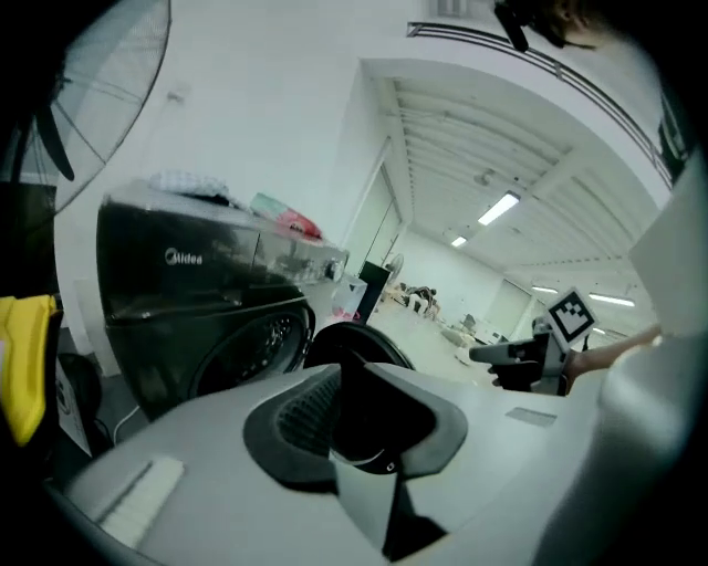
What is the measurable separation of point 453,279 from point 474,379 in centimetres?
337.1

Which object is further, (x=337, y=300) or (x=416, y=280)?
(x=416, y=280)

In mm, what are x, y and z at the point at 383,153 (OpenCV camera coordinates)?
(379, -1619, 1761)

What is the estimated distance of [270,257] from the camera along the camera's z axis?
26.3 cm

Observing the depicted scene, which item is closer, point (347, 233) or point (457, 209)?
point (347, 233)

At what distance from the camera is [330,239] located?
5.777 ft

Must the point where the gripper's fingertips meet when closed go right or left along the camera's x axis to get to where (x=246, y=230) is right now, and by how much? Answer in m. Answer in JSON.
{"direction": "left", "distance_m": 0.156}

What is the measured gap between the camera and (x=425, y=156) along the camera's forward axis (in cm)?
200.4

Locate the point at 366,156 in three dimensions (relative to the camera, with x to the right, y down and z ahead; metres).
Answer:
(0.149, -1.372, 1.558)

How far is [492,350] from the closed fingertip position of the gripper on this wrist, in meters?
0.210

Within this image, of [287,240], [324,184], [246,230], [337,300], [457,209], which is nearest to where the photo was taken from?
[246,230]

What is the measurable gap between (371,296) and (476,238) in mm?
3435

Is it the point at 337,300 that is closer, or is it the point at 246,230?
the point at 246,230

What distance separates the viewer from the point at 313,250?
0.362 metres

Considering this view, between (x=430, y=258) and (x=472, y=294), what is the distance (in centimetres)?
180.0

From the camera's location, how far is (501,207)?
1.705 meters

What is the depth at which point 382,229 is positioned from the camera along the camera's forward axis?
11.676 ft

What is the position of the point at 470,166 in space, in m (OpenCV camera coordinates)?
(1.554, -1.534, 1.663)

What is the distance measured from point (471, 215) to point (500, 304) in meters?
3.541

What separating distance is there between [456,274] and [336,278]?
17.784ft

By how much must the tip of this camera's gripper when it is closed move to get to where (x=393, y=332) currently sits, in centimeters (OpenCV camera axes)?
(71.8, 85.7, 278.1)

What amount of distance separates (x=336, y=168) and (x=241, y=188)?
87.3 centimetres

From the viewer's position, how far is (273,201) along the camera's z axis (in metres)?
0.421

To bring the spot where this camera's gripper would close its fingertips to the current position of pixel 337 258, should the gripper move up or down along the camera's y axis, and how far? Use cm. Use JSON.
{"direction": "up", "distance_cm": 12.5}

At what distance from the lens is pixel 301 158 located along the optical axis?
93.7 cm

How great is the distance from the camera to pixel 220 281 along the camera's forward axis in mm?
198

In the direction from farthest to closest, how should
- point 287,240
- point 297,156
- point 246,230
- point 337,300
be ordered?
point 337,300 → point 297,156 → point 287,240 → point 246,230
